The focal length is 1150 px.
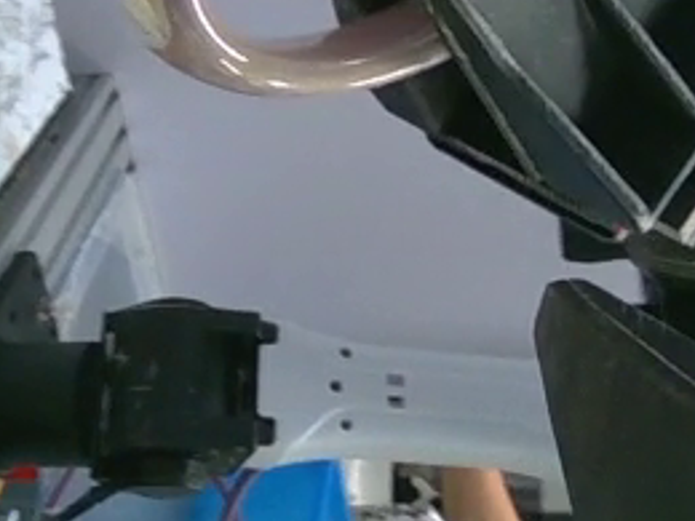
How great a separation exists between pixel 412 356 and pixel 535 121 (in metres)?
0.38

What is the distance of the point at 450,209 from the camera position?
2.866ft

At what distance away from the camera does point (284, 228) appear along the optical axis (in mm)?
895

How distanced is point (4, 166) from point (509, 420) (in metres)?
0.31

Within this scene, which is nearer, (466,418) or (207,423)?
(207,423)

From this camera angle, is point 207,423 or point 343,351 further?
point 343,351

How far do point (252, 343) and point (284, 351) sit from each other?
0.02m

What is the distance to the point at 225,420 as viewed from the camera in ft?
1.75

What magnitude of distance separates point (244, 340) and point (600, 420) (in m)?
0.43

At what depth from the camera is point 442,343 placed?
3.096 ft

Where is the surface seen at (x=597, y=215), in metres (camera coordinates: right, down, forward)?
(0.044, -0.009, 0.212)

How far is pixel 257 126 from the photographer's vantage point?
0.85 meters

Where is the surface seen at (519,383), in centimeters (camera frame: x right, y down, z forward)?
(8.3, 5.9, 58.5)

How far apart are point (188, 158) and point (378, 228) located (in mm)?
154

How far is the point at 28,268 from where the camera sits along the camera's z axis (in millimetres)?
642

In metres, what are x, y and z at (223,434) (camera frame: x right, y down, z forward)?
(-0.058, 0.078, 0.531)

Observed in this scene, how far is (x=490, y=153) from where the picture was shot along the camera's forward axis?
23.5 cm

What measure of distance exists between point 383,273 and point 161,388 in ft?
1.30

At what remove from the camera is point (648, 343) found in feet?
0.39

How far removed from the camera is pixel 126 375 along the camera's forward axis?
54.0 centimetres
